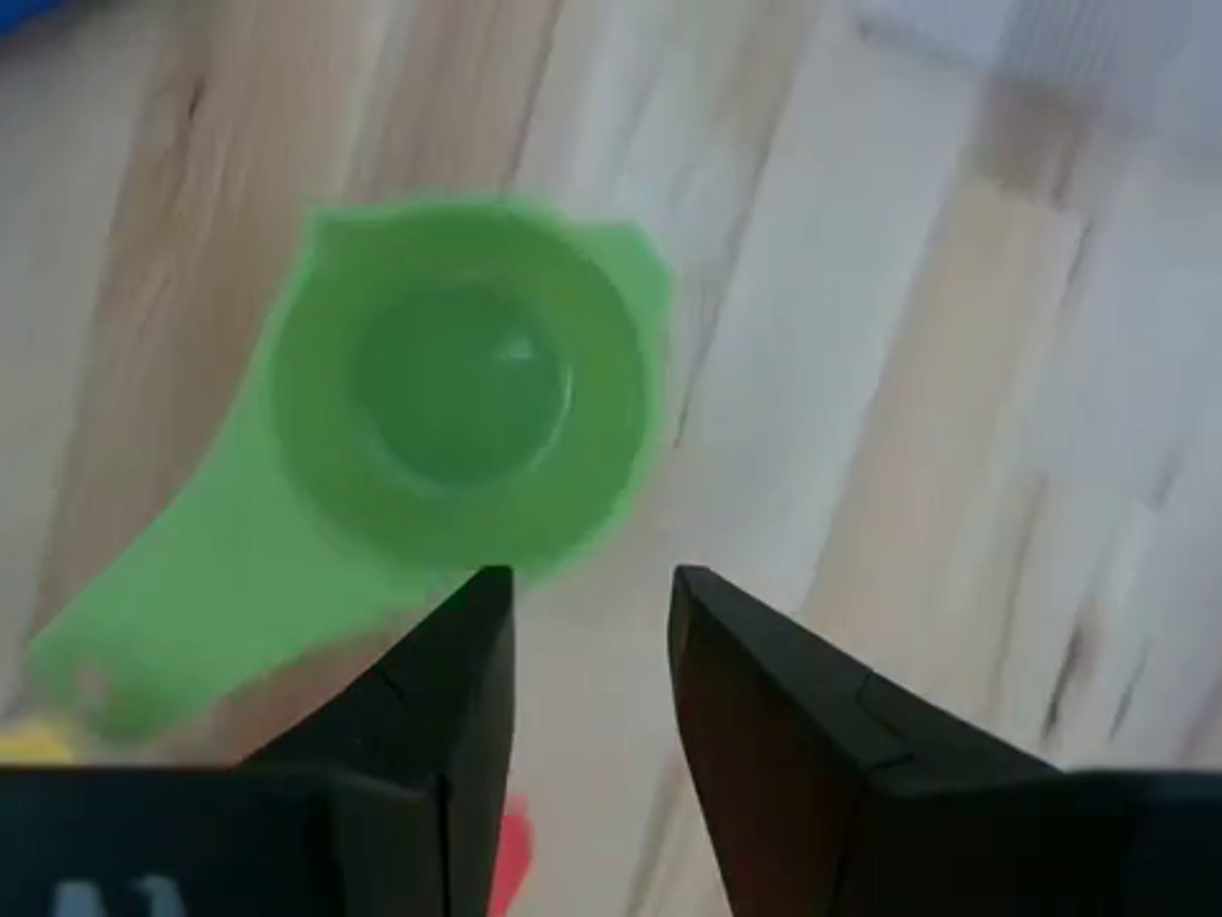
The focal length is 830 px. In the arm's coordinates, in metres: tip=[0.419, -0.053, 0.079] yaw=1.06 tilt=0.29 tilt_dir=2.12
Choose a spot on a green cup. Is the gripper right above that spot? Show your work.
Green cup: pixel (436, 444)
Going straight down, the gripper lands at: (519, 508)
Gap right in the image ≈ -0.019 m
Gap up in the image ≈ 0.015 m
Image right, in the arm's axes = (cos(yaw), sin(yaw)) = (cos(1.06), sin(1.06)) = (0.489, 0.872)
Image up, in the arm's axes = (-sin(yaw), cos(yaw)) = (-0.872, 0.489)
Move = gap right × image right + gap up × image up = -0.019 × (0.489, 0.872) + 0.015 × (-0.872, 0.489) = (-0.022, -0.009) m
Goal = tip + move = (0.419, -0.053) + (-0.022, -0.009) = (0.397, -0.062) m
Distance to move = √((-0.022)² + (-0.009)²) = 0.024 m
Lined up (within 0.02 m)? 0.024 ≥ 0.02, so no
